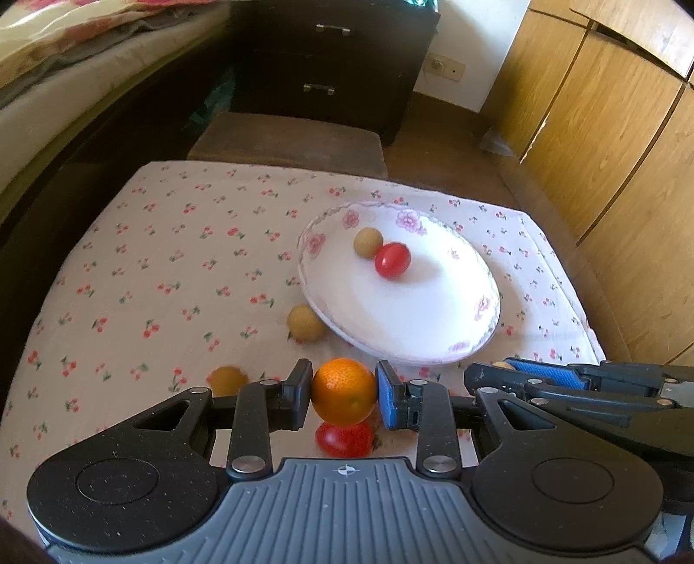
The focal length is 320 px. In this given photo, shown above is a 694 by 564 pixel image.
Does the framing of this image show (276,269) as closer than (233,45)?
Yes

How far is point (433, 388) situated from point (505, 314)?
0.250 metres

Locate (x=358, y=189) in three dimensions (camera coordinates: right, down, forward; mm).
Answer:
(15, -128, 384)

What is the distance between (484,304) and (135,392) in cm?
29.3

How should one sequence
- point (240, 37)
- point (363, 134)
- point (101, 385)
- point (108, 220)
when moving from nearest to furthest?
point (101, 385) < point (108, 220) < point (363, 134) < point (240, 37)

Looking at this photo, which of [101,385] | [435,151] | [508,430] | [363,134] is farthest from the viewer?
[435,151]

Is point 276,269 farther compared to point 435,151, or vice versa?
point 435,151

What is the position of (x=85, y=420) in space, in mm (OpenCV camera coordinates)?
(-178, 86, 155)

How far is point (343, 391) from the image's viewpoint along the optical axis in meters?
0.133

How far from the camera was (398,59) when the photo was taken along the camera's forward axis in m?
0.745

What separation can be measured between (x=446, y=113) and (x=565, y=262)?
2.780 ft

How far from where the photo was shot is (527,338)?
0.294m

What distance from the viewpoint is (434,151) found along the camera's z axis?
108.5cm

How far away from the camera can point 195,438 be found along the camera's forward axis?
7.1cm

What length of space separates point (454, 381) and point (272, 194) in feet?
0.896

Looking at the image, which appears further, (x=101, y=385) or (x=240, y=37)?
(x=240, y=37)

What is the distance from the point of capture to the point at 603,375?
0.131 meters

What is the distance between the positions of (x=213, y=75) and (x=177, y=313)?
0.713m

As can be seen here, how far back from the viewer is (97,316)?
20.3cm

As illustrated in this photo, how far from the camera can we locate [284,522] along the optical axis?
4.4 centimetres

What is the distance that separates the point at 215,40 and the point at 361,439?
866 mm

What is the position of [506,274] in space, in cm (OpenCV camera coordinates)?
(19.0, -2.3, 35.2)

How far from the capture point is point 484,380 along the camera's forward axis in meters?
0.156
